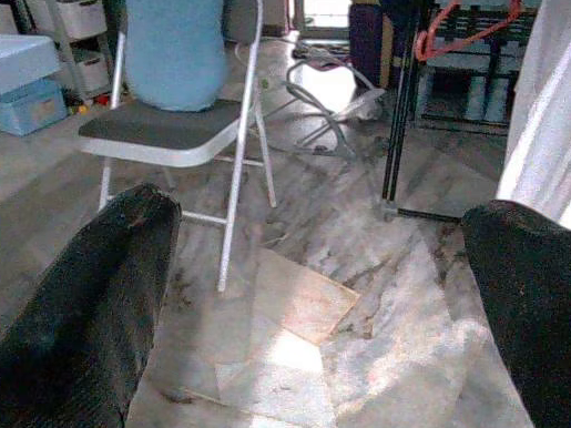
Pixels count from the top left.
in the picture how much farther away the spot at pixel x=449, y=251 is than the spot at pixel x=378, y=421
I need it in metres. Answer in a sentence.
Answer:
In this image, the spot at pixel x=449, y=251 is behind the spot at pixel x=378, y=421 by roughly 0.380 meters.
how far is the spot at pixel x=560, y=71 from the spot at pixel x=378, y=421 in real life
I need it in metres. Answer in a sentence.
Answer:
The straight-line distance between the spot at pixel x=378, y=421 and the spot at pixel x=560, y=71 is 0.697 meters.
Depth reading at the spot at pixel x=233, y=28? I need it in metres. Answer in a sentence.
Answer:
The z-distance from the camera to the spot at pixel x=233, y=28 is 1.086 meters.
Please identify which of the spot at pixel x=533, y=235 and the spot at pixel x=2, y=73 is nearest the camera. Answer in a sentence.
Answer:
The spot at pixel x=533, y=235 and the spot at pixel x=2, y=73 differ in depth, and the closer of them is the spot at pixel x=533, y=235.
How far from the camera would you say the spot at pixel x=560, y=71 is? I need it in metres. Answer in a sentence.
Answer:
The estimated depth of the spot at pixel x=560, y=71 from the camera is 0.719 meters.
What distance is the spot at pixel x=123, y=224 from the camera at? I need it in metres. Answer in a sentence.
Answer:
The estimated depth of the spot at pixel x=123, y=224 from the camera is 0.081 meters.
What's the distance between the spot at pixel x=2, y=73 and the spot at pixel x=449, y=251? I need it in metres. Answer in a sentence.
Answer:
The spot at pixel x=449, y=251 lies at a distance from the spot at pixel x=2, y=73 of about 1.099 meters.
